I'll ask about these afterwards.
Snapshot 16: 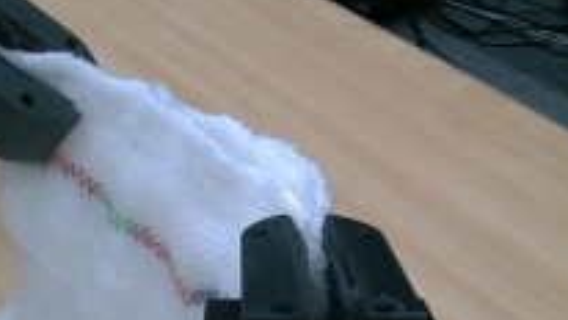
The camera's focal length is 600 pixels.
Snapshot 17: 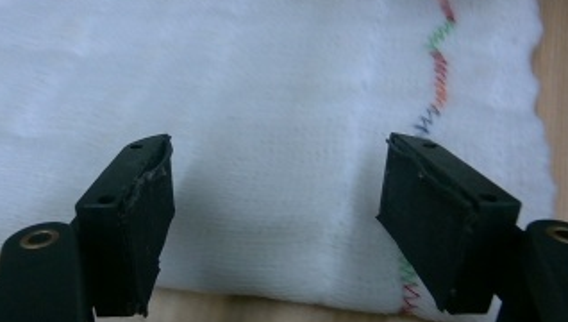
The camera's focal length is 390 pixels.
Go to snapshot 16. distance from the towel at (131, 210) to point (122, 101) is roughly 24mm
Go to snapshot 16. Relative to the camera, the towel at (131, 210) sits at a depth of 122mm.
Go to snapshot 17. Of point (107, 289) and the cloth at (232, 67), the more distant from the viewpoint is the cloth at (232, 67).
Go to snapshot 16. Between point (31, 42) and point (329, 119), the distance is 206mm.
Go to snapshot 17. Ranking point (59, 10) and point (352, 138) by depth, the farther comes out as point (59, 10).
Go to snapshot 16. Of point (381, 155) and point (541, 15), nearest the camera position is point (381, 155).
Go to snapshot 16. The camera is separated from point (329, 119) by 329mm.
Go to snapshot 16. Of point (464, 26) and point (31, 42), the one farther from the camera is point (464, 26).
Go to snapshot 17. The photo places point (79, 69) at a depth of 147mm.
